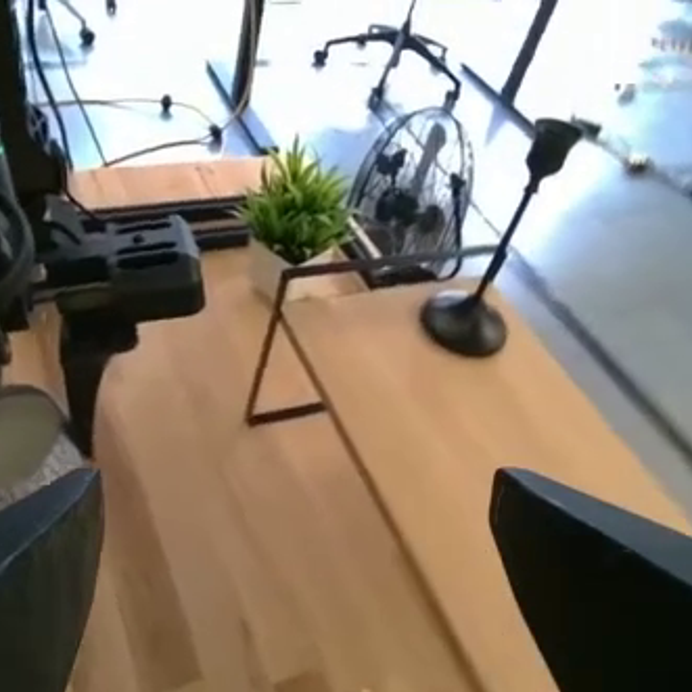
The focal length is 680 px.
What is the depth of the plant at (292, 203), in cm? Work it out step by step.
Real size ≈ 10.3 cm
Opposite edges: (261, 177), (338, 242)
Apparent size = √((338 - 261)² + (242 - 177)²) = 101 px
Depth = focal length · real size / apparent size = 680 · 10.3 / 101 = 69.3 cm
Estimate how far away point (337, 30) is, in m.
3.447
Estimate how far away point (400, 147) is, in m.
1.811
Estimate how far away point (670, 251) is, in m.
2.599
